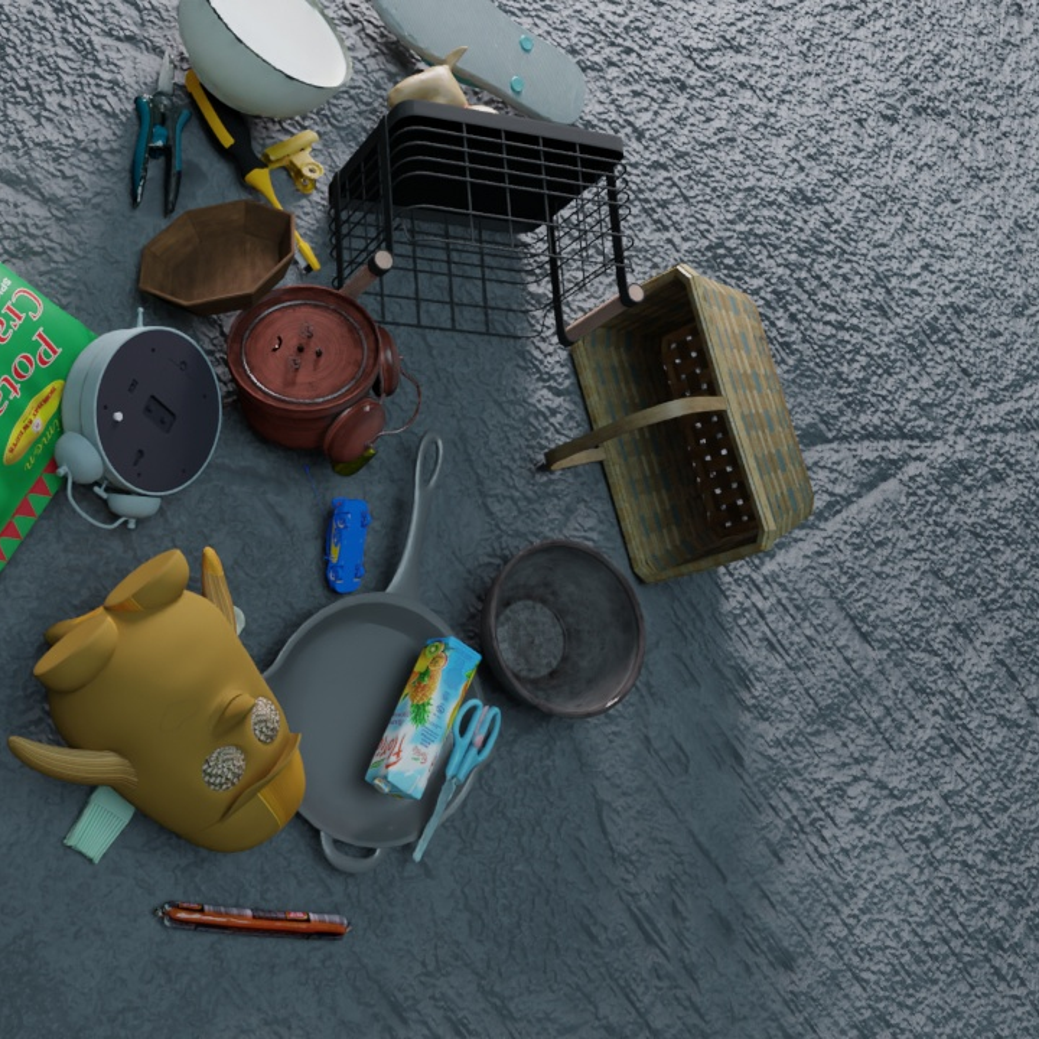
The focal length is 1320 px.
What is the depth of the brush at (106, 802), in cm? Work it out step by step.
Opposite edges: (237, 607), (86, 859)
Actual size across the line of sight: about 21.6 cm
Apparent size = sqrt((237 - 86)^2 + (859 - 607)^2) = 294 px
Distance = focal length * actual size / apparent size = 1320 * 21.6 / 294 = 97.0 cm
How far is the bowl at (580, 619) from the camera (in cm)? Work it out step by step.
Opposite edges: (562, 540), (562, 717)
Actual size across the line of sight: about 14.5 cm
Apparent size = 717 - 540 = 177 px
Distance = focal length * actual size / apparent size = 1320 * 14.5 / 177 = 108.1 cm
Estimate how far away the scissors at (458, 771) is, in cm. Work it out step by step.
Opposite edges: (470, 699), (418, 862)
Actual size across the line of sight: about 13.2 cm
Apparent size = sqrt((470 - 418)^2 + (862 - 699)^2) = 171 px
Distance = focal length * actual size / apparent size = 1320 * 13.2 / 171 = 101.9 cm
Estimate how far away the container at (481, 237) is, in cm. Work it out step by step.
Opposite edges: (329, 223), (625, 223)
Actual size across the line of sight: about 24.3 cm
Apparent size = 625 - 329 = 296 px
Distance = focal length * actual size / apparent size = 1320 * 24.3 / 296 = 108.4 cm
